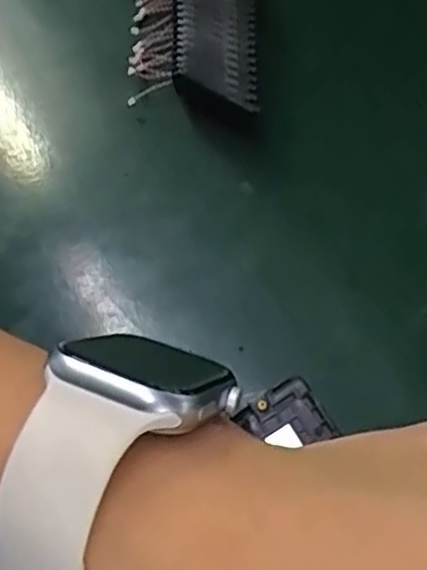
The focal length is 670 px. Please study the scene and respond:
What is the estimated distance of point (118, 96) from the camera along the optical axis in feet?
0.944

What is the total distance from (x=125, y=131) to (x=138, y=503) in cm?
18.3

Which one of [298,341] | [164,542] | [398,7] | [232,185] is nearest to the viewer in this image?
[164,542]

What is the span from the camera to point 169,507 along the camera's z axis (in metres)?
0.141

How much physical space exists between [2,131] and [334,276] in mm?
152

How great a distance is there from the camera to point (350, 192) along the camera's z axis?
0.265 metres

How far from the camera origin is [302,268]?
260mm

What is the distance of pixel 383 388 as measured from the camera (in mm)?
241

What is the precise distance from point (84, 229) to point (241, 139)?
74 millimetres

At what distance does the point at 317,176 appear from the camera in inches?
10.55

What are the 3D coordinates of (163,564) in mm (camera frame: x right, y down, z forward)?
(-10, 55, 138)

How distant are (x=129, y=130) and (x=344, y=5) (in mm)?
124

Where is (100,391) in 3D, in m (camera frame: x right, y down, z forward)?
(-0.025, 0.023, 0.149)

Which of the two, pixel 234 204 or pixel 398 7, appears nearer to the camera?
pixel 234 204

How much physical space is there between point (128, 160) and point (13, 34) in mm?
82

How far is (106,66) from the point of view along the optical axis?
0.288 meters

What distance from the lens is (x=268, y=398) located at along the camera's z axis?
0.700 feet

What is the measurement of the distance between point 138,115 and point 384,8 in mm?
137

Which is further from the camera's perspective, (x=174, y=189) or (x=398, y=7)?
(x=398, y=7)

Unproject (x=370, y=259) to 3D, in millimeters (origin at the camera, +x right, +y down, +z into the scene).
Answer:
(60, -10, 255)

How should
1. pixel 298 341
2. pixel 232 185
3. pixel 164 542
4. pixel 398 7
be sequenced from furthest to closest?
pixel 398 7, pixel 232 185, pixel 298 341, pixel 164 542

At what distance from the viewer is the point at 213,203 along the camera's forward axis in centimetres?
27.0

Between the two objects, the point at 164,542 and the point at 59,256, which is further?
the point at 59,256
